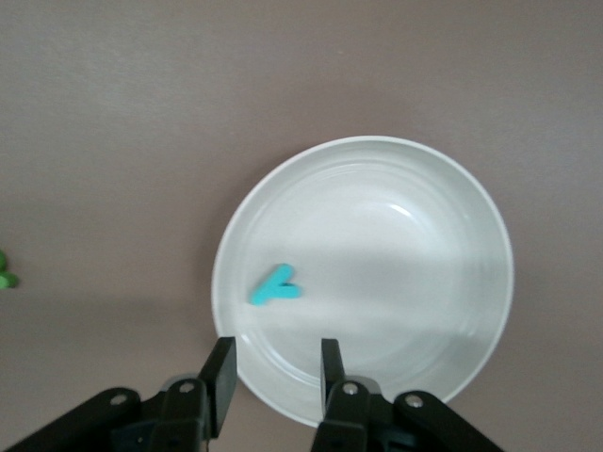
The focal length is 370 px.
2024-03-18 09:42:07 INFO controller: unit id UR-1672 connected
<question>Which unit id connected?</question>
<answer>The unit id that connected is UR-1672.</answer>
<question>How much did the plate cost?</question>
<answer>Can't tell from the photo.</answer>
<question>Roughly how far is the beige plate at column 452, row 283 from the spot at column 264, row 154 in the actual scene? (Unit: cm)</question>
<answer>approximately 16 centimeters</answer>
<question>What's the distance to the beige plate at column 452, row 283 from the camera position? (Unit: cm)</question>
<answer>approximately 26 centimeters</answer>
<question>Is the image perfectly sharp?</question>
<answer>No, it's slightly soft.</answer>
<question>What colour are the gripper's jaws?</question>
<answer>Black.</answer>
